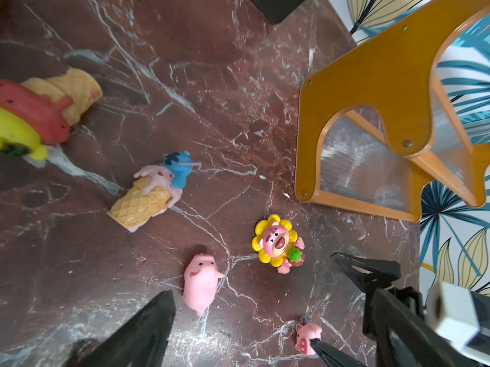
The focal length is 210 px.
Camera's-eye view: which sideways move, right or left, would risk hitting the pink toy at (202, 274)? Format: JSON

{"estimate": "left"}

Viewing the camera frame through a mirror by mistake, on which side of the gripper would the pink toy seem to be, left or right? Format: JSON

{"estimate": "right"}

